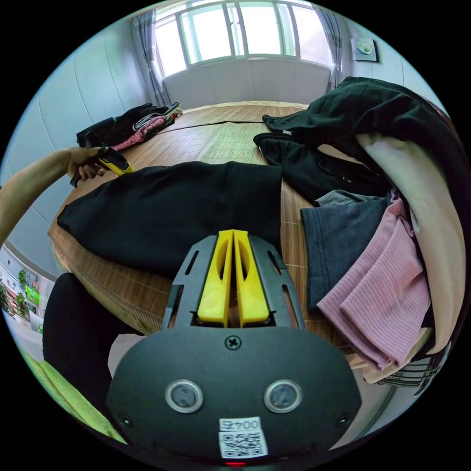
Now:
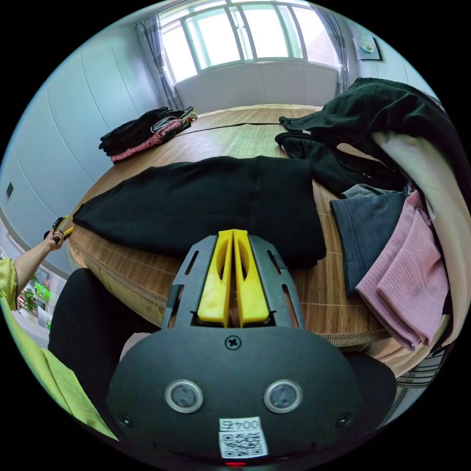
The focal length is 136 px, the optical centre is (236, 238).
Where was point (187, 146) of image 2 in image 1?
[167, 146]
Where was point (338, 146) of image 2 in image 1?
[319, 148]
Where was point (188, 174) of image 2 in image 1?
[159, 180]
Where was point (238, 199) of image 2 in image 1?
[203, 210]
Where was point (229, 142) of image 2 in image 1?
[207, 142]
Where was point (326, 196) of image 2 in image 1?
[298, 203]
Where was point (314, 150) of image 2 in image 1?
[292, 153]
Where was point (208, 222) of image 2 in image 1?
[172, 234]
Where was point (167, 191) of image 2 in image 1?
[139, 198]
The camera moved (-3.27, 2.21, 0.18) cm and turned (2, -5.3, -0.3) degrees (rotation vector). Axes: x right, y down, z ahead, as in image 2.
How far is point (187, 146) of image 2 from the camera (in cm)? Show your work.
In image 1: (167, 146)
Lens distortion: too large to triangulate
Depth by eye ≈ 44.8 cm
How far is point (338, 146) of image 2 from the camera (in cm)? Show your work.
In image 1: (319, 148)
Lens distortion: too large to triangulate
Depth by eye ≈ 26.0 cm
